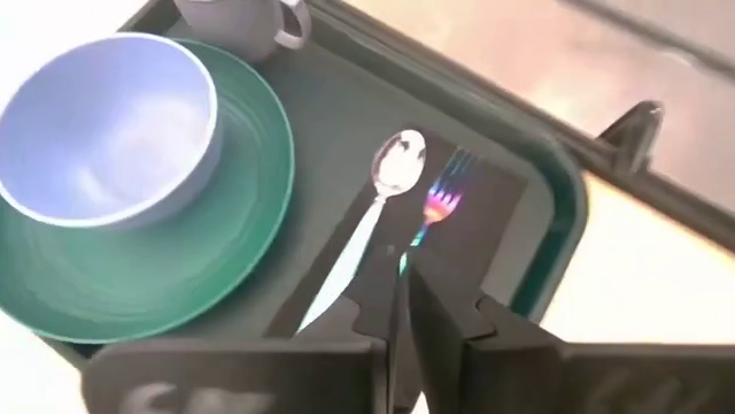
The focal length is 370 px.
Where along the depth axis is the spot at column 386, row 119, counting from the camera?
33.9 centimeters.

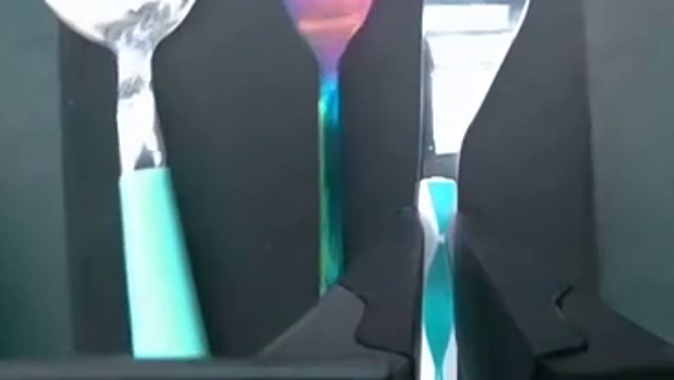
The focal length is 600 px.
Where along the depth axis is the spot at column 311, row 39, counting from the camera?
12.8 centimeters.

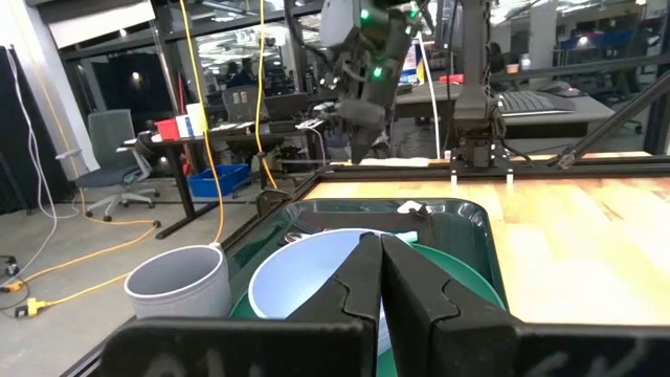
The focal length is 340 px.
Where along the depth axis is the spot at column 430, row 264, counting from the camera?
8.1 centimeters.

